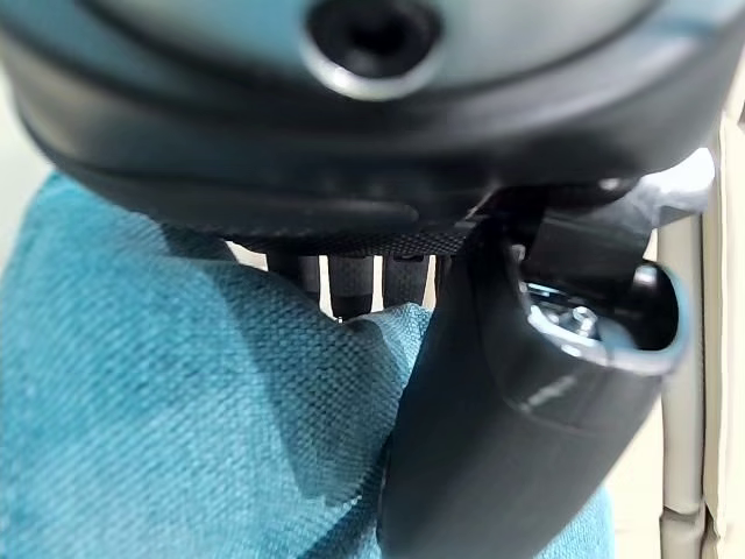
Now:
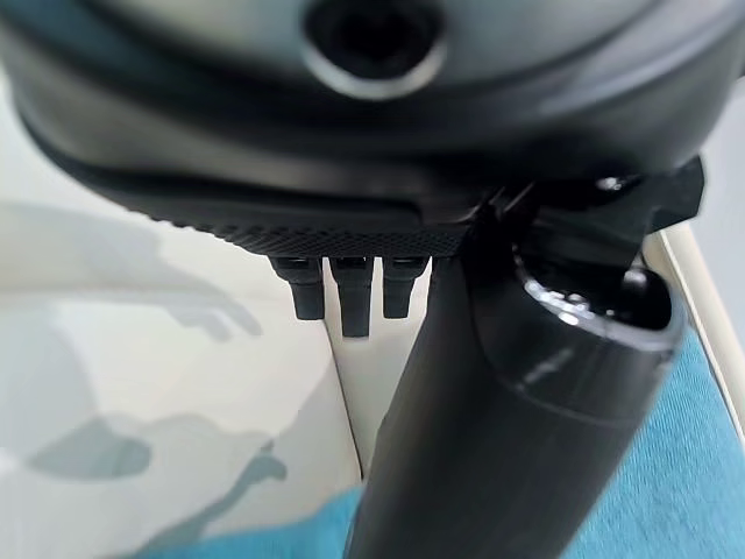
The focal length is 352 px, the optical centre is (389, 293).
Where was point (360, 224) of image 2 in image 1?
on the gripper
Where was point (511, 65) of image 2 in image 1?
on the gripper
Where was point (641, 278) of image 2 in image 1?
on the gripper
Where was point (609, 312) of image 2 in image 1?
on the gripper
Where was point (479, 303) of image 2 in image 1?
on the gripper
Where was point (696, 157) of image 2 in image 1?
on the gripper
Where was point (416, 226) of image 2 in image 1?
on the gripper
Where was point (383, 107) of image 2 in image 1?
on the gripper
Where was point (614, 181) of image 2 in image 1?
on the gripper
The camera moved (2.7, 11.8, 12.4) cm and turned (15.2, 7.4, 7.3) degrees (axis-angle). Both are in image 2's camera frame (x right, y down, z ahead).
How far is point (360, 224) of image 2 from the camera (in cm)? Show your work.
In image 1: it moves with the camera, so can't triangulate
Estimated depth ~ 6.8 cm
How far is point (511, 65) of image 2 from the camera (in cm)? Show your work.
In image 1: it moves with the camera, so can't triangulate
Estimated depth ~ 4.6 cm
